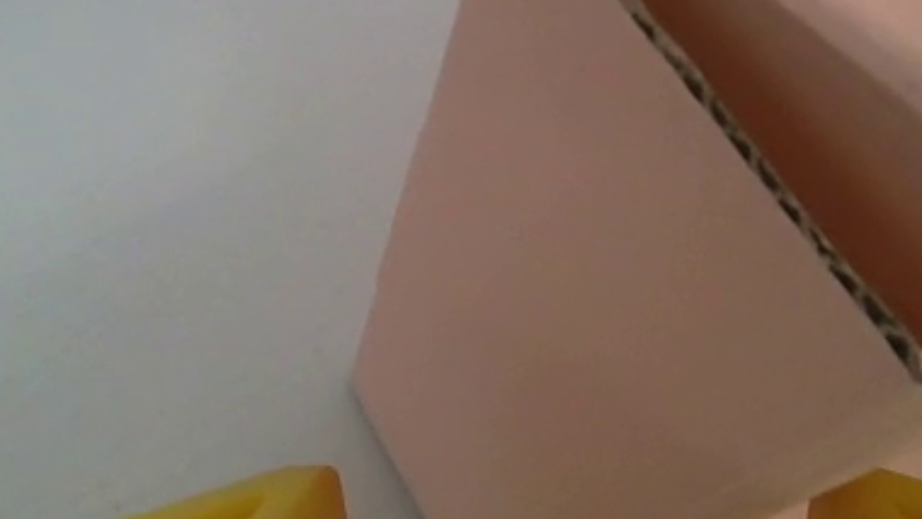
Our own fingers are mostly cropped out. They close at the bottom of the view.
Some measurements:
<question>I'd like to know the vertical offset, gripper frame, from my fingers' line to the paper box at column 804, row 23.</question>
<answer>Up 5.3 centimeters.</answer>
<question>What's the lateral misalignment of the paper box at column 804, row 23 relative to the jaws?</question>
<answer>Right 1.5 centimeters.</answer>
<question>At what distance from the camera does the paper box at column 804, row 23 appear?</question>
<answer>6.2 centimeters.</answer>
